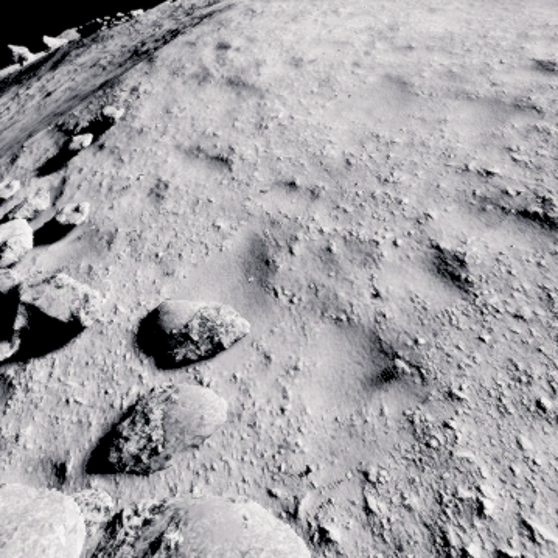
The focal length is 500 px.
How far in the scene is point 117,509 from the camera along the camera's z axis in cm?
431

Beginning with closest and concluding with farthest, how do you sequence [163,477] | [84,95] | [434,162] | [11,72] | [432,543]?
[432,543] < [163,477] < [434,162] < [84,95] < [11,72]

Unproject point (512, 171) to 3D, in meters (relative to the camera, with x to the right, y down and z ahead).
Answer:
(2.60, -1.25, 5.74)

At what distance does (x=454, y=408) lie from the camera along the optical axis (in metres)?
4.25

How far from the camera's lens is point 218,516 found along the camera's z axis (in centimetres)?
389

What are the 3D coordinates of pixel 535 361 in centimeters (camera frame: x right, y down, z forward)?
(201, 60, 433)

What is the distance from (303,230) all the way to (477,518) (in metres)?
3.22

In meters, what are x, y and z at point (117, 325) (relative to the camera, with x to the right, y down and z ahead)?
(-1.84, 0.49, 5.62)

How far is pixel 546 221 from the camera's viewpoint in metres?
5.18

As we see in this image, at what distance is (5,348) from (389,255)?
4.39m

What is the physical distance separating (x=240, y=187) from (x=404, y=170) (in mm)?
2191

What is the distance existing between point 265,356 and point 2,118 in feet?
75.0

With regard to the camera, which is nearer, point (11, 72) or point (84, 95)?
point (84, 95)

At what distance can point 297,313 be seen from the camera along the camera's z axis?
5.19 m

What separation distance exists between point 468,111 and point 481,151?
1.00m

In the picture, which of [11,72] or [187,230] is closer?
[187,230]

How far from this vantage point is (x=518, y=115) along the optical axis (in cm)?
644

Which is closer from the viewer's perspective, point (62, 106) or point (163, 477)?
point (163, 477)

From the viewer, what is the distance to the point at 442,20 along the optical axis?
916cm

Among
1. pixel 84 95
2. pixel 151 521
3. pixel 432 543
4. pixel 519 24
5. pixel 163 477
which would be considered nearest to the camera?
pixel 432 543

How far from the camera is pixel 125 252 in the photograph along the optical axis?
6460 mm

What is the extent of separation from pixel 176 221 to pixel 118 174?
1989mm

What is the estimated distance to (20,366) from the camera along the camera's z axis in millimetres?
5565
